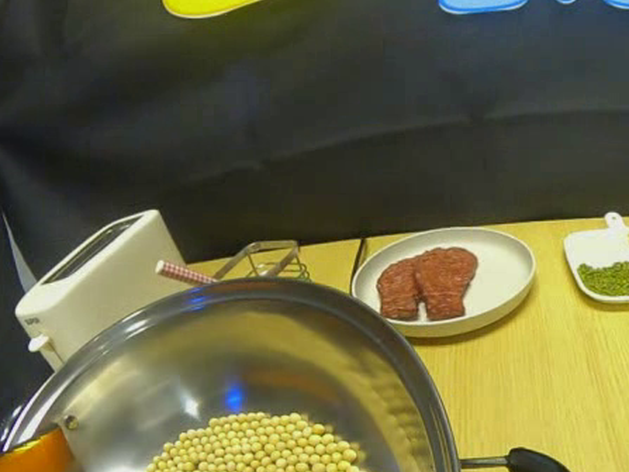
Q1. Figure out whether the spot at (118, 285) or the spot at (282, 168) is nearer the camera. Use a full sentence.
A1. Of the spot at (282, 168) and the spot at (118, 285), the shallower in depth is the spot at (118, 285).

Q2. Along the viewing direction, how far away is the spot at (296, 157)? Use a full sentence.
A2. The depth at the spot at (296, 157) is 67.4 centimetres.

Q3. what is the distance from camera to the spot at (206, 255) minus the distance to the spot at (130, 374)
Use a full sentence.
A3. How much farther the spot at (206, 255) is than the spot at (130, 374) from the camera: 53.0 centimetres.

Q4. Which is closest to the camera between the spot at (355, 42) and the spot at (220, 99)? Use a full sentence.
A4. Comparing the spot at (355, 42) and the spot at (220, 99), the smaller distance from the camera belongs to the spot at (355, 42).

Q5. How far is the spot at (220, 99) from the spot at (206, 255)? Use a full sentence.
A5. The Euclidean distance from the spot at (220, 99) to the spot at (206, 255) measures 30.1 centimetres.

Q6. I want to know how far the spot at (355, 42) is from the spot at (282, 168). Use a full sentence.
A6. distance from the spot at (355, 42) to the spot at (282, 168) is roughly 23.1 centimetres

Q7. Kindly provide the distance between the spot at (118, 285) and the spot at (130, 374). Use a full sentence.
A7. The spot at (118, 285) and the spot at (130, 374) are 23.1 centimetres apart.

